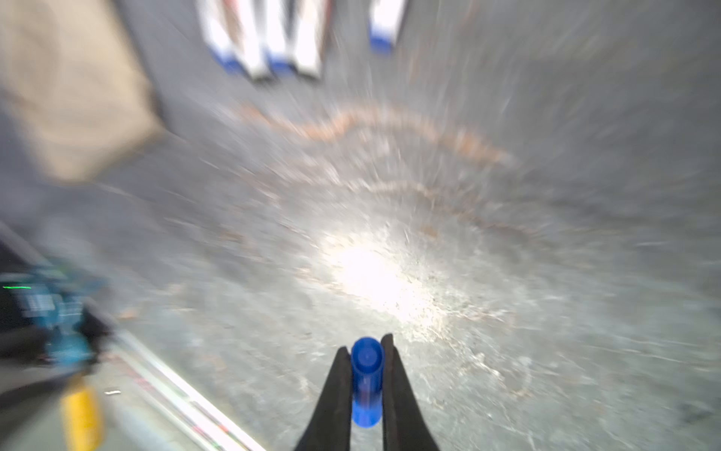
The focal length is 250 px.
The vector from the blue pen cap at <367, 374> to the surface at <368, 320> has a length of 9.7 cm.
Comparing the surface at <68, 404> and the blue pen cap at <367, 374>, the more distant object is the surface at <68, 404>.
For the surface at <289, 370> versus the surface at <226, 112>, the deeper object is the surface at <289, 370>.
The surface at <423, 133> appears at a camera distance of 14.1 cm.
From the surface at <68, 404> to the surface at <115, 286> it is 14.5 cm.
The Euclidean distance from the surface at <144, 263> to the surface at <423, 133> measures 26.2 cm.
